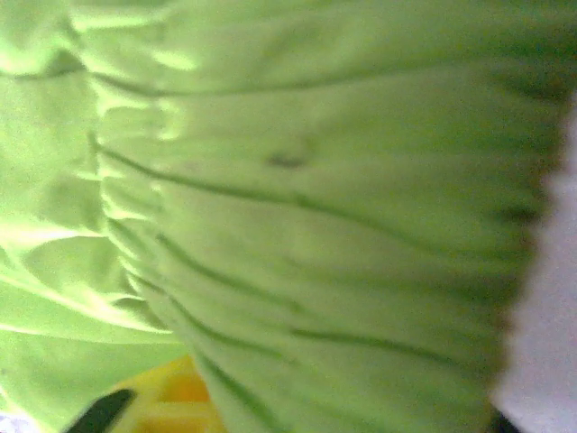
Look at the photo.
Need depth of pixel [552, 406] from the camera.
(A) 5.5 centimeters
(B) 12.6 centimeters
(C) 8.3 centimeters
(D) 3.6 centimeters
C
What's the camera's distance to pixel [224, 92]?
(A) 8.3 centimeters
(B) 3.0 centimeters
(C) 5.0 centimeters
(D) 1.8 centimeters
A
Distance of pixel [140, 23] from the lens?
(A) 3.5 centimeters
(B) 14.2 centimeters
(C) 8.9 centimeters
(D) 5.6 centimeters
C
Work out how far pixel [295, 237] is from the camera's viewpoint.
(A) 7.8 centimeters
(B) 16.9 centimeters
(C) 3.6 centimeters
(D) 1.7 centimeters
A
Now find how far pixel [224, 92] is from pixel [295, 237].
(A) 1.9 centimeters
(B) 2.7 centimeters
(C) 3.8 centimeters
C
